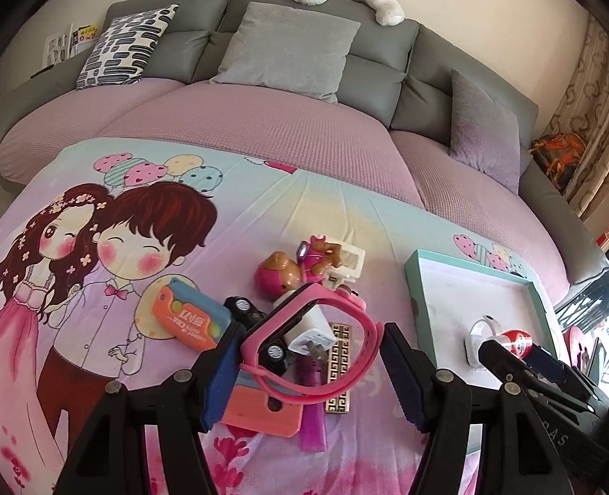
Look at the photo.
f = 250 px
What's the depth to the purple stick at (312, 423)? Answer in a sentence.
As far as I can tell, the purple stick at (312, 423) is 150 mm from the camera.
closer one? the white charger at (308, 329) / the pink toy dog at (308, 260)
Answer in a sentence.
Of the white charger at (308, 329) and the pink toy dog at (308, 260), the shallower in depth is the white charger.
So is the point at (413, 210) further from the camera than 200 mm, would you say? True or false?
True.
